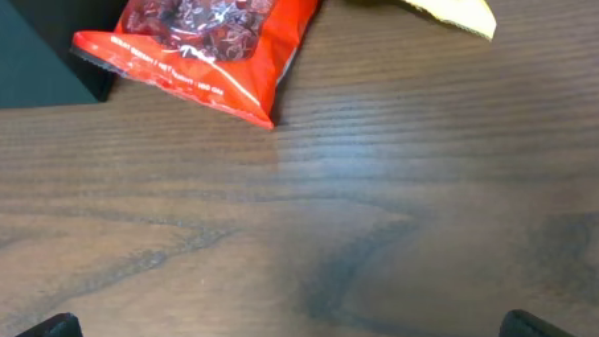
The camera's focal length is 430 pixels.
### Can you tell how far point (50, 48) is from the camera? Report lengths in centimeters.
20.4cm

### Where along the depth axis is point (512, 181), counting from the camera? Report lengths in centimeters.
19.0cm

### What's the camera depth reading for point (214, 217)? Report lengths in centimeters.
20.2cm

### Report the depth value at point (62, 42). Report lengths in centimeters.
21.2cm

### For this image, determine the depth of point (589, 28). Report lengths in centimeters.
22.2cm

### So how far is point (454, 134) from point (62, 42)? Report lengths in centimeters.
19.7cm

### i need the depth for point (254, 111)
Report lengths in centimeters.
20.4cm

